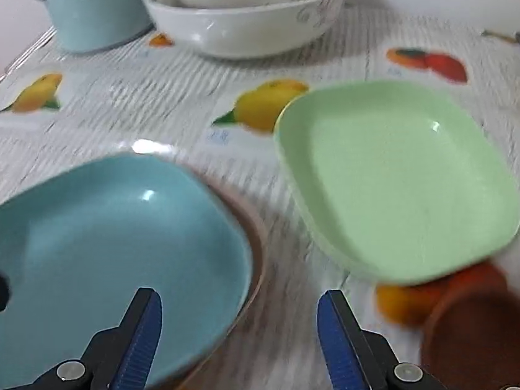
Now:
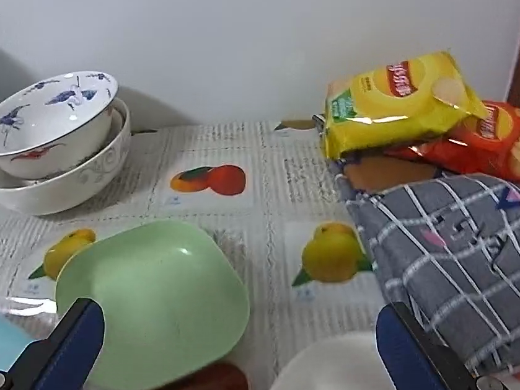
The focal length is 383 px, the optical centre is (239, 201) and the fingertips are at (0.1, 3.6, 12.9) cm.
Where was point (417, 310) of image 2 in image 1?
out of view
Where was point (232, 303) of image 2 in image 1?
[500, 195]
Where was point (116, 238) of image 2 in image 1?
[344, 92]
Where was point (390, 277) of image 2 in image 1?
out of view
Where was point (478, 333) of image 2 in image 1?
out of view
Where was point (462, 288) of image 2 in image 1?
out of view
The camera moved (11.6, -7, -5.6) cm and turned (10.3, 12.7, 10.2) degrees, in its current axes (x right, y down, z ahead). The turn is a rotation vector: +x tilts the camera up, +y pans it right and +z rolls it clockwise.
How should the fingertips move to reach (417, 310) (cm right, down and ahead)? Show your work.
In image 1: out of view, so can't triangulate
Depth ≈ 25.3 cm
Right of the camera ≈ 13.1 cm
Down from the camera ≈ 8.1 cm
From the fingertips = (right, down, depth) - fingertips = (13.1, 8.1, 25.3) - (0.1, 3.6, 12.9) = (13.0, 4.5, 12.4) cm
Between the fingers? no
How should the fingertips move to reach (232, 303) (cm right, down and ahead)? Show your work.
In image 1: (500, 195)
Lens distortion: too large to triangulate
Depth ≈ 29.8 cm
Right of the camera ≈ -0.5 cm
Down from the camera ≈ 8.1 cm
From the fingertips = (right, down, depth) - fingertips = (-0.5, 8.1, 29.8) - (0.1, 3.6, 12.9) = (-0.6, 4.5, 16.9) cm
Between the fingers? no
